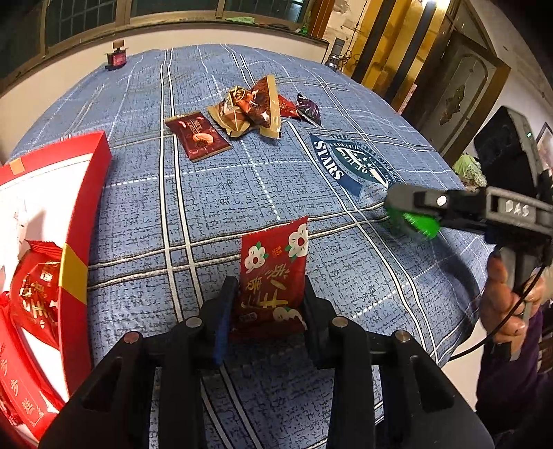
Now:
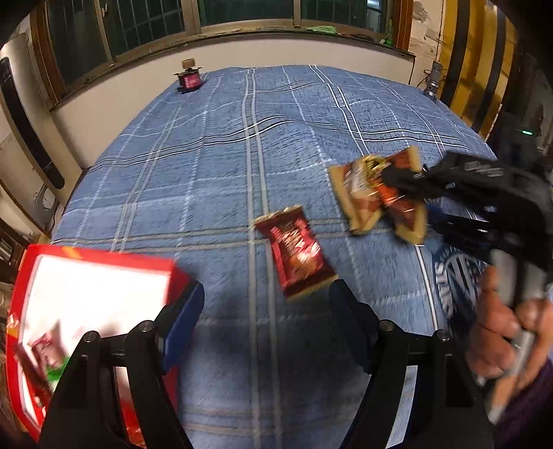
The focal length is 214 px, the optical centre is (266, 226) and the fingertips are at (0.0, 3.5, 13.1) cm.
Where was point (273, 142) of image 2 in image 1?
[182, 86]
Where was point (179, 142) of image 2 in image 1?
[107, 97]
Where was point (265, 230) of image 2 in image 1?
[173, 126]
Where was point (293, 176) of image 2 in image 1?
[196, 104]
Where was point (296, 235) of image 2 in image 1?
[197, 123]
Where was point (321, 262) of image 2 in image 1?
[218, 137]
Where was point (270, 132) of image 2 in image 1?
[180, 80]
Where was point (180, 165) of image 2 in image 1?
[108, 109]
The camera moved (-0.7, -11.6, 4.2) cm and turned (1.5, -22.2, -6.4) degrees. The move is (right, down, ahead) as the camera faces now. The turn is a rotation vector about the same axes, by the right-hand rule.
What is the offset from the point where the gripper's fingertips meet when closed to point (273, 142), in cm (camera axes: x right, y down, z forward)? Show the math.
Match in image 1: (182, 86)
Lens distortion: too large to triangulate
Estimated depth ~ 25.5 cm
Right of the camera ~ 0.9 cm
Down from the camera ~ -10.6 cm
Offset = (right, down, depth) - fingertips = (0.9, -10.6, 25.5) - (0.0, 3.5, 13.1) = (0.9, -14.1, 12.4) cm
Would the fingertips close on that exact spot? no
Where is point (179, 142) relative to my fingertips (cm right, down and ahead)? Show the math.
Match in image 1: (107, 97)
Lens distortion: too large to triangulate
Estimated depth ~ 29.0 cm
Right of the camera ~ -13.2 cm
Down from the camera ~ -12.9 cm
Offset = (right, down, depth) - fingertips = (-13.2, -12.9, 29.0) - (0.0, 3.5, 13.1) = (-13.2, -16.4, 15.9) cm
Would the fingertips close on that exact spot? no
